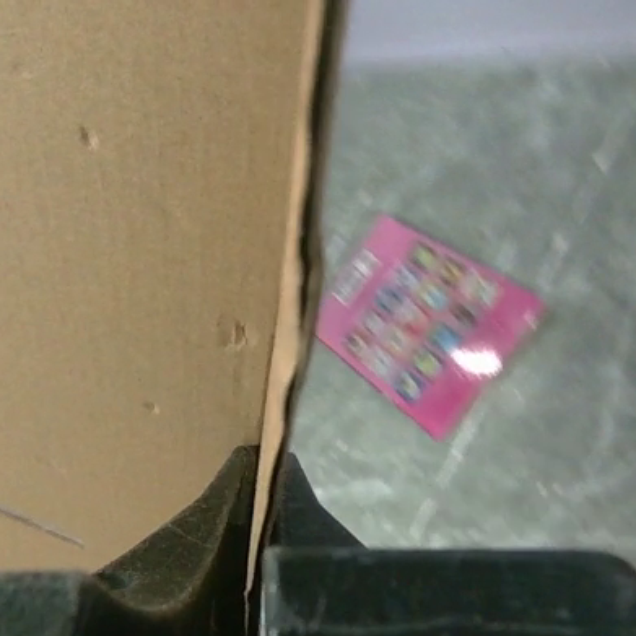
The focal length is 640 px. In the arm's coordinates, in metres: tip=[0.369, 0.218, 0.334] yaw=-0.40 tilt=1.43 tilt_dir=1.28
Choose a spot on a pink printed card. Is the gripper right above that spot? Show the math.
Pink printed card: at (426, 321)
Spot straight below the gripper: (628, 627)
Offset right in the picture ≈ -0.094 m
Offset up in the picture ≈ 0.249 m
Picture right, in the arm's axes = (cos(yaw), sin(yaw)) = (cos(-0.40), sin(-0.40)) = (0.921, -0.389)
Picture up, in the arm's axes = (-sin(yaw), cos(yaw)) = (0.389, 0.921)
Move = offset right · picture right + offset up · picture up = -0.094 · (0.921, -0.389) + 0.249 · (0.389, 0.921) = (0.010, 0.266) m
New position = tip + move = (0.369, 0.218) + (0.010, 0.266) = (0.379, 0.484) m
Length of the move = √(0.010² + 0.266²) = 0.266 m
Lined up (within 0.02 m)? 0.266 ≥ 0.02, so no
